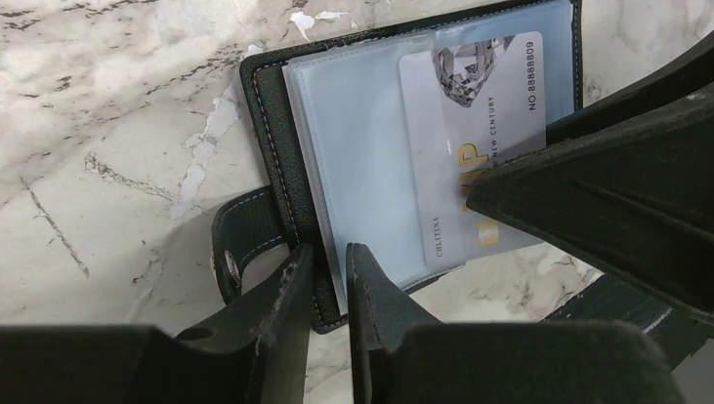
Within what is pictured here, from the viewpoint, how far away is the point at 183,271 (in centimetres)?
13.4

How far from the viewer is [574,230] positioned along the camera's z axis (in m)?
0.141

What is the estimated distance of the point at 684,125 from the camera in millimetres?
114

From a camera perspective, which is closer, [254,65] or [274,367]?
[274,367]

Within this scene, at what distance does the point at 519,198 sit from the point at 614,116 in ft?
0.164

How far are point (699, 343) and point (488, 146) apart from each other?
1.034 ft

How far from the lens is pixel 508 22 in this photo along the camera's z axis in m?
0.161

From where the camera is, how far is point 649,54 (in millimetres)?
240

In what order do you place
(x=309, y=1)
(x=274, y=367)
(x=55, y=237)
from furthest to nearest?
(x=309, y=1) → (x=55, y=237) → (x=274, y=367)

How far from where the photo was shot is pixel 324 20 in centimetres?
14.2

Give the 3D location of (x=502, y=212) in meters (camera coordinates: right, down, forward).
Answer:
(0.051, 0.004, 0.150)

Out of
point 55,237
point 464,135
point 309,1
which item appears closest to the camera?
point 55,237

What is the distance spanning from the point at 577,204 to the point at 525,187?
0.017m

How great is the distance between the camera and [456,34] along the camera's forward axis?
0.154 m

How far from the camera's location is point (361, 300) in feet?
0.306

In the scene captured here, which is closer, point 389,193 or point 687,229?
point 687,229

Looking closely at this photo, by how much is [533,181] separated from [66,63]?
14.2 cm

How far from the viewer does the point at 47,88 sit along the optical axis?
0.356 ft

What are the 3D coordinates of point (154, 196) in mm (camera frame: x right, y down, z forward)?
(-61, -2, 126)

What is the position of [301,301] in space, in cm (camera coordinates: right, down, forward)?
(-1.4, 2.4, 10.3)

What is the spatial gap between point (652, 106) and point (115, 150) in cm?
17.7

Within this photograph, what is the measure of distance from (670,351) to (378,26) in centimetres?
33.1

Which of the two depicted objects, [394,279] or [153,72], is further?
[394,279]
